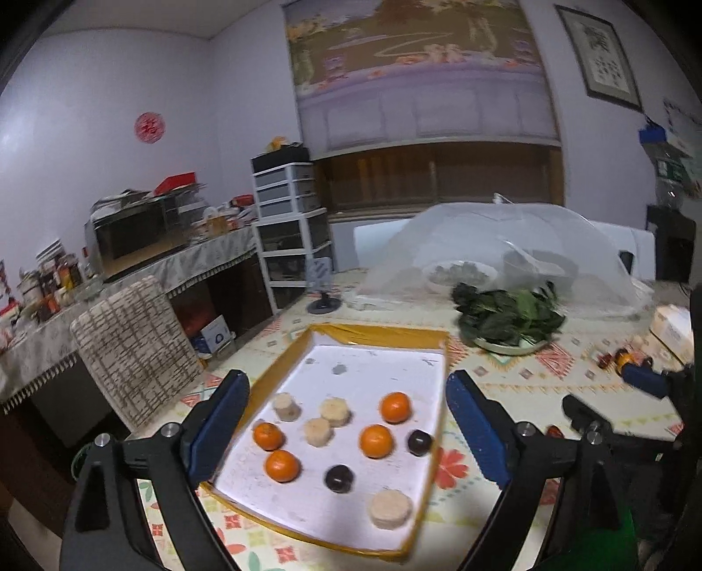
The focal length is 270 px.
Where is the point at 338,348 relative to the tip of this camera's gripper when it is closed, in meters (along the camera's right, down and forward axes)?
(-0.016, 0.049, 0.318)

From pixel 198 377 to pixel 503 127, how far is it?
1.631 meters

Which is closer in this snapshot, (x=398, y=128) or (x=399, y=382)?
(x=399, y=382)

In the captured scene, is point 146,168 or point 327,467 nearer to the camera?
point 327,467

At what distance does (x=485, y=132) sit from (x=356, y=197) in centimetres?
92.5

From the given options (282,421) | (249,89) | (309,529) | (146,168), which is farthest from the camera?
(249,89)

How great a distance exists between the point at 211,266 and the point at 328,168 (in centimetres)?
99.6

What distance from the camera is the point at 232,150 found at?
1.734 meters

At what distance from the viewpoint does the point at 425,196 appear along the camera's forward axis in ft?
4.946

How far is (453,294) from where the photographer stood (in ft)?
1.401

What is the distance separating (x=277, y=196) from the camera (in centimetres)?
147.5

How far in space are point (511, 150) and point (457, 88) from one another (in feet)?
1.515

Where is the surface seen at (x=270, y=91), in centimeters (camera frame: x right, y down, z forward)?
(-54.9, -145.0, 142.8)

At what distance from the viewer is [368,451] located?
0.782ft

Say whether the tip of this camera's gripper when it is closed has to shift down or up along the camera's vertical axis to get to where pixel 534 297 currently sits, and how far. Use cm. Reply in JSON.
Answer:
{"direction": "up", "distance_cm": 3.6}

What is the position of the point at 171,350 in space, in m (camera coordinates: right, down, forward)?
(-0.641, 0.188, 0.814)

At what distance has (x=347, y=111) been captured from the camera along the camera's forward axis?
1321 mm

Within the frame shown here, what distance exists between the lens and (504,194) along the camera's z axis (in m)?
1.287

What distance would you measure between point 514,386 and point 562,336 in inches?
6.87

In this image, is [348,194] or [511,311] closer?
[511,311]

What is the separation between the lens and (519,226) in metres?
0.495

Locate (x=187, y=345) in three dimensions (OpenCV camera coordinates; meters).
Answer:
(-0.610, 0.177, 0.880)

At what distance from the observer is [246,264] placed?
1.670 m

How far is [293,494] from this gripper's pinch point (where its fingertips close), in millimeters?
187

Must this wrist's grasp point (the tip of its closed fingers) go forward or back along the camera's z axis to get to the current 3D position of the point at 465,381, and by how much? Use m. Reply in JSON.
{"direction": "back", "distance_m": 0.036}

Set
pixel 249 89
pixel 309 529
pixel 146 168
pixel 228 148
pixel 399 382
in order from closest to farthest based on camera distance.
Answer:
1. pixel 309 529
2. pixel 399 382
3. pixel 146 168
4. pixel 249 89
5. pixel 228 148

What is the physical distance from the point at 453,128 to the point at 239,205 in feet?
4.891
